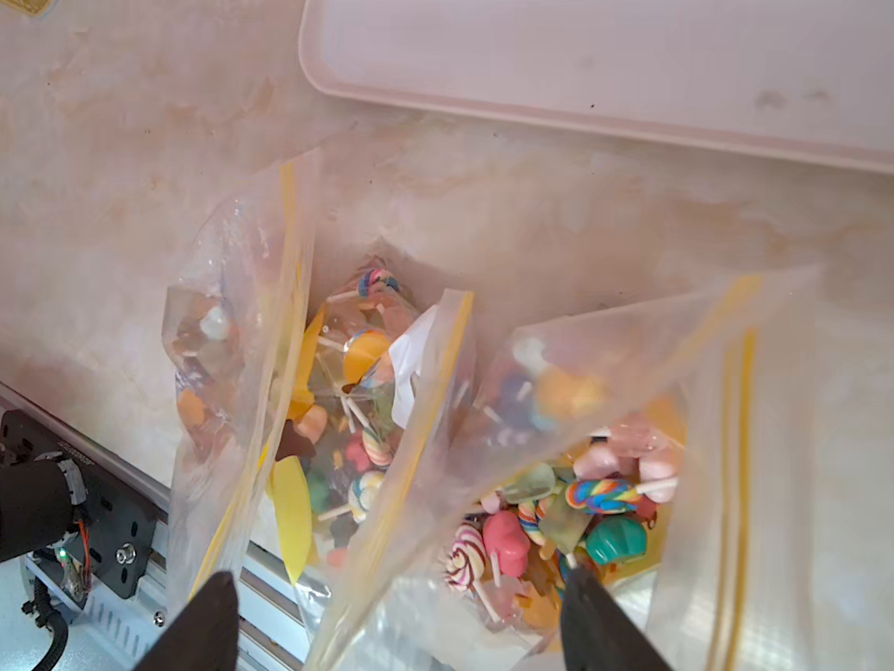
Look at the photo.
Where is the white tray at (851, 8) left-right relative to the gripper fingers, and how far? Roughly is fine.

right 0.19 m

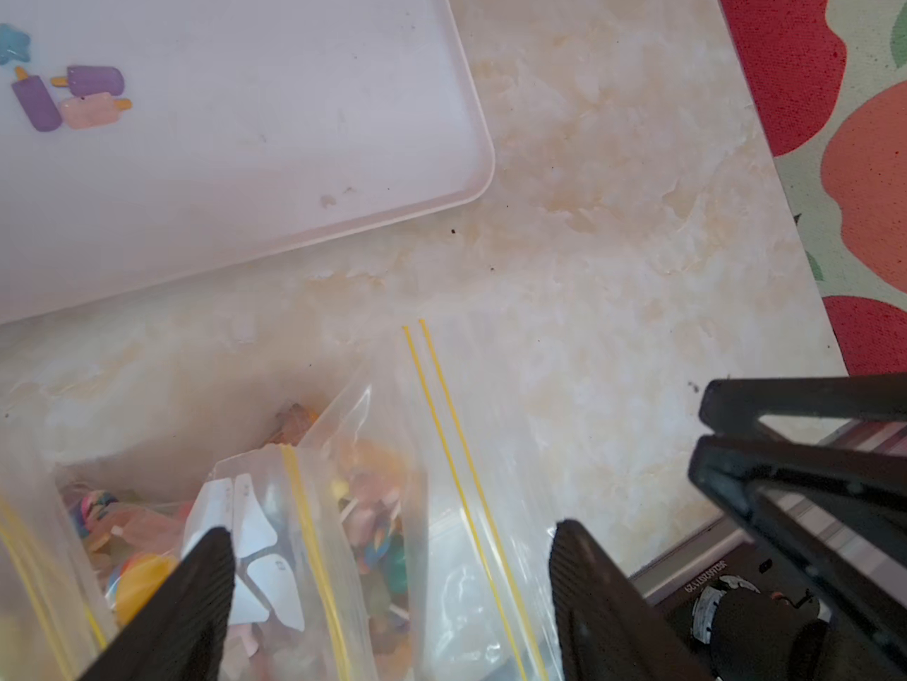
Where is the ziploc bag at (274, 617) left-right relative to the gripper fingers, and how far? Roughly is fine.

left 0.04 m

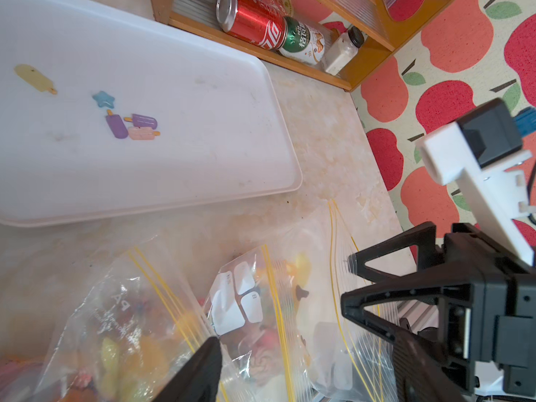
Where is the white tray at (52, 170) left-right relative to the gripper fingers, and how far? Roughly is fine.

left 0.25 m

